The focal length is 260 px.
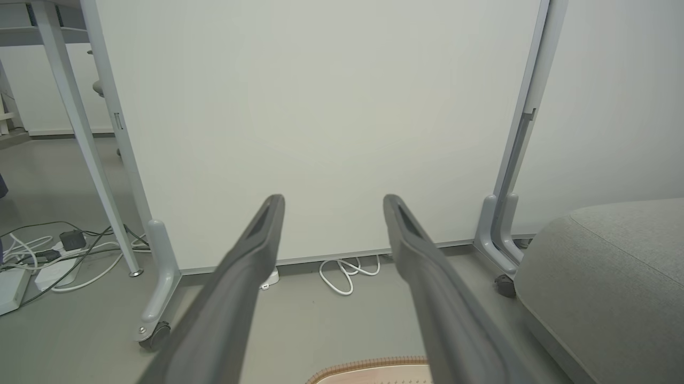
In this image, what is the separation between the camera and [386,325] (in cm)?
65.7

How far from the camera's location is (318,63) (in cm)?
57.1

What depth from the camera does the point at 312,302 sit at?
721mm

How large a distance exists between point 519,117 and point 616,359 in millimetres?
574

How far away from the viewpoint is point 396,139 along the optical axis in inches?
26.53

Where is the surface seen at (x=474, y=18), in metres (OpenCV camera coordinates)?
(0.305, -0.381, 0.587)

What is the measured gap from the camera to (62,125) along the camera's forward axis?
222.6 cm

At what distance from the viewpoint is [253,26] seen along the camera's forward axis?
1.715 ft

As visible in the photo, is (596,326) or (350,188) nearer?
(596,326)

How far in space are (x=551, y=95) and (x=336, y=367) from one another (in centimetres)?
84.3

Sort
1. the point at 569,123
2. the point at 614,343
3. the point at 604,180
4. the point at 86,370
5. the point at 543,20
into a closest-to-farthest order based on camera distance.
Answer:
1. the point at 614,343
2. the point at 86,370
3. the point at 543,20
4. the point at 569,123
5. the point at 604,180

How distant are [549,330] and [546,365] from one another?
123 mm

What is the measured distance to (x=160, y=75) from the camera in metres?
0.528

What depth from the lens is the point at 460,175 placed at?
75.1 cm

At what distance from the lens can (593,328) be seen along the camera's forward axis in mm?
419

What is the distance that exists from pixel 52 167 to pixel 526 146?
2679mm

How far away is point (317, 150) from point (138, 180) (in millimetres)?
433

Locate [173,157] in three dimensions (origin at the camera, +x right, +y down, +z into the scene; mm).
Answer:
(-392, -61, 598)

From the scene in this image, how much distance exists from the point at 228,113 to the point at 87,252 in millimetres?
795

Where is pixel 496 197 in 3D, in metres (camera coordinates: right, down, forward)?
(0.482, 0.045, 0.808)

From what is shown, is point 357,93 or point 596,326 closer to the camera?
point 596,326

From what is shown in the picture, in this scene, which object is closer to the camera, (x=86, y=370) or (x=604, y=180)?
(x=86, y=370)

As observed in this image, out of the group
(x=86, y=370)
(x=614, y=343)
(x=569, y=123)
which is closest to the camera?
(x=614, y=343)
